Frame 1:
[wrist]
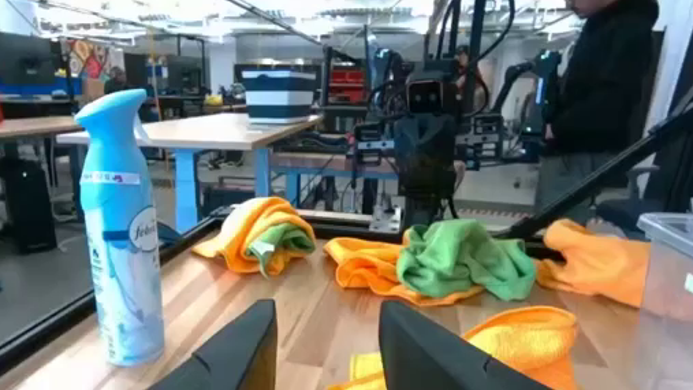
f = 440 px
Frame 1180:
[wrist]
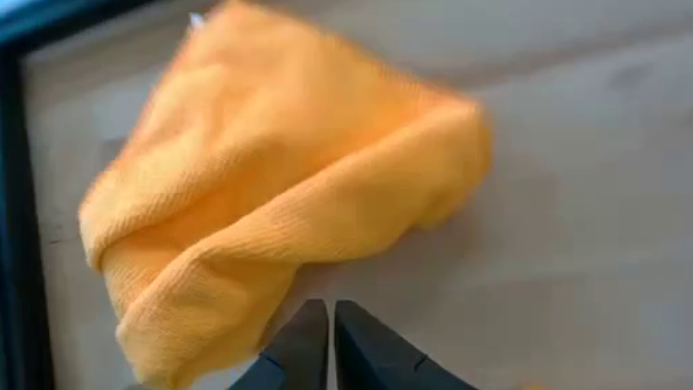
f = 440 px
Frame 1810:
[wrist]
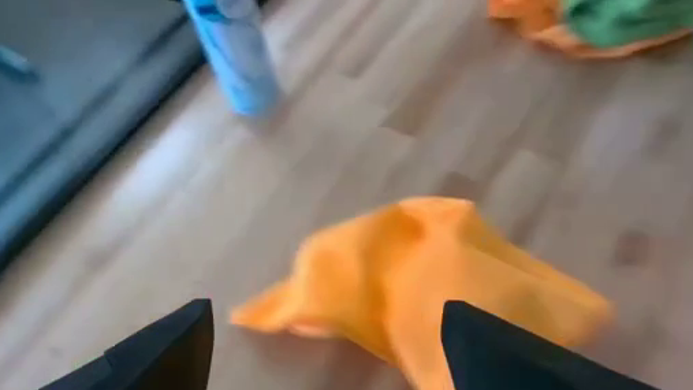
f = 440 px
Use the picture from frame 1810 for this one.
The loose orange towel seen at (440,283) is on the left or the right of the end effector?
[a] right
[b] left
a
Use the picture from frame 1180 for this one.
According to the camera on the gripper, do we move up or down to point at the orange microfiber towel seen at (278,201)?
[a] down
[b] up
b
